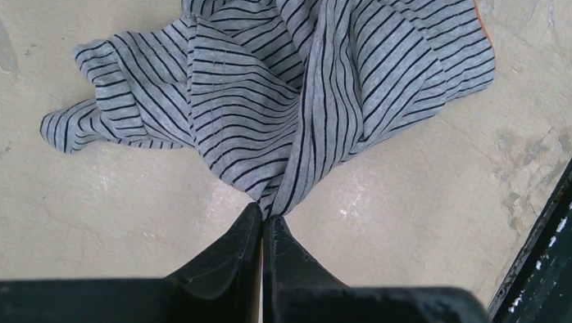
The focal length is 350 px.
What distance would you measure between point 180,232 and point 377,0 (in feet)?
0.619

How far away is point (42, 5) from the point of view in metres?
0.201

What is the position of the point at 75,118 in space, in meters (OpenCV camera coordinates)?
(-0.125, -0.026, 0.206)

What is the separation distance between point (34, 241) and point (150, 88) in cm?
14.6

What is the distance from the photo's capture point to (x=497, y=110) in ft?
0.768

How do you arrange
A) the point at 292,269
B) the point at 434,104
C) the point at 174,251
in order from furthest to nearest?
the point at 174,251
the point at 434,104
the point at 292,269

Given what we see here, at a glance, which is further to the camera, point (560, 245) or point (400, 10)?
point (560, 245)

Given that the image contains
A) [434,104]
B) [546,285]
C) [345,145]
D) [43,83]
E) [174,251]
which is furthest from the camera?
[546,285]

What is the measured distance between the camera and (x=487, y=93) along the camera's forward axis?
0.756 feet

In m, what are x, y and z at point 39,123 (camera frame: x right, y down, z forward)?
(-0.156, -0.024, 0.219)

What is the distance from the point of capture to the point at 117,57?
19.3 centimetres

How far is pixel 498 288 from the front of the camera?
0.272m

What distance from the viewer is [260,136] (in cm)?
16.5

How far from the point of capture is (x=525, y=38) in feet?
0.730

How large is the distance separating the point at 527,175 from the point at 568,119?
45 millimetres

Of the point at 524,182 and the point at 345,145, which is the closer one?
the point at 345,145

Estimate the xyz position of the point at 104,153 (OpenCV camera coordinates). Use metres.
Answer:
(-0.118, -0.005, 0.226)

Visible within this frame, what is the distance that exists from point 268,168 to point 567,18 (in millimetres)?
218

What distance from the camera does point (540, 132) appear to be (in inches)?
9.44

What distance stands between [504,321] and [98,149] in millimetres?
324

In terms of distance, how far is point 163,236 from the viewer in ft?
0.801

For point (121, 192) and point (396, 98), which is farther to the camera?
point (121, 192)

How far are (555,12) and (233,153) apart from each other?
0.221 metres
